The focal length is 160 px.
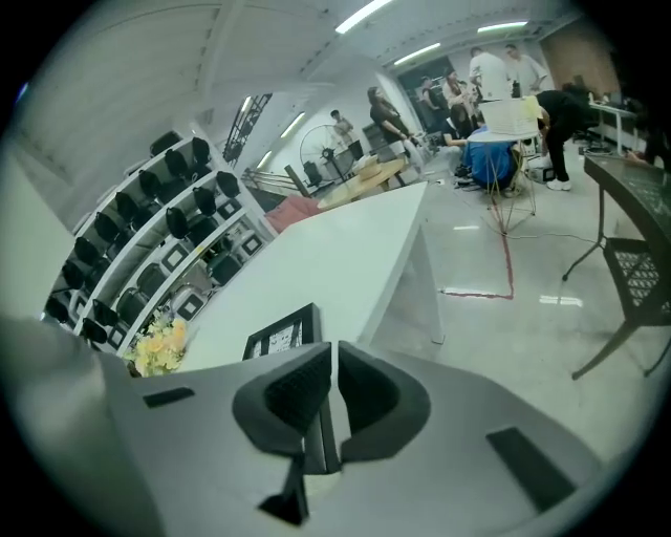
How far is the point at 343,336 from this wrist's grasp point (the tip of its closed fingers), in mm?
41

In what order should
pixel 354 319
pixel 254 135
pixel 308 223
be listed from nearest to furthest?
pixel 354 319 < pixel 308 223 < pixel 254 135

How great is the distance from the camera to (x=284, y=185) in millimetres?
4561

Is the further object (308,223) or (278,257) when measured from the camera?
(308,223)

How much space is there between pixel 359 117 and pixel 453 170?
8.808ft

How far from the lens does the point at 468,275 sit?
2.652ft

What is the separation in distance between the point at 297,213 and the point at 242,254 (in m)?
0.865

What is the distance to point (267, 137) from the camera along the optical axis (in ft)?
12.376

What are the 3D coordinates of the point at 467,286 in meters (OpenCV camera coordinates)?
(0.781, 0.128, 0.766)

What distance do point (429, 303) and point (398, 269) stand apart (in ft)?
1.328

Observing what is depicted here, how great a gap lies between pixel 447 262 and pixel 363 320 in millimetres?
1122

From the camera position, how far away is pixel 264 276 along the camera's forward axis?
1.301 feet

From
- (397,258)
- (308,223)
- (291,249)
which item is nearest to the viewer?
(397,258)

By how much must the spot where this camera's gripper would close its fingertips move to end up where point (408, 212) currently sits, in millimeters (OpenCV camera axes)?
(129, -139, 132)

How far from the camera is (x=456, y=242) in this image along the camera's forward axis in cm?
102.7

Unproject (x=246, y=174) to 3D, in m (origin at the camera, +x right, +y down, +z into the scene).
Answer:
(-3.018, -3.136, 4.648)

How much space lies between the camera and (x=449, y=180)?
168.9 centimetres

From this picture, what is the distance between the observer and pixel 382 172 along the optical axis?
0.766m

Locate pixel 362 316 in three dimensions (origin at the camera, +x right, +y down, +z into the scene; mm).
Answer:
(27, 49, 148)

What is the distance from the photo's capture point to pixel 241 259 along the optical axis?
1443 mm

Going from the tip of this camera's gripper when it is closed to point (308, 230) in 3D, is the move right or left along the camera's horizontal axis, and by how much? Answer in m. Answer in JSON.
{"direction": "left", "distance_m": 0.071}

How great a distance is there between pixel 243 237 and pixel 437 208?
2026 mm

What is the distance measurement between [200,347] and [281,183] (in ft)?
17.216

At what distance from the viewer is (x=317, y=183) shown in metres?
4.729

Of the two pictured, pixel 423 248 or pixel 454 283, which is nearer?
pixel 423 248

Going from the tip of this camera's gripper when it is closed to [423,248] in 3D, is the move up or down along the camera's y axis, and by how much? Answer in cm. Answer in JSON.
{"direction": "up", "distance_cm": 9.3}

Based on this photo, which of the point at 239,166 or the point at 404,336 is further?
the point at 239,166
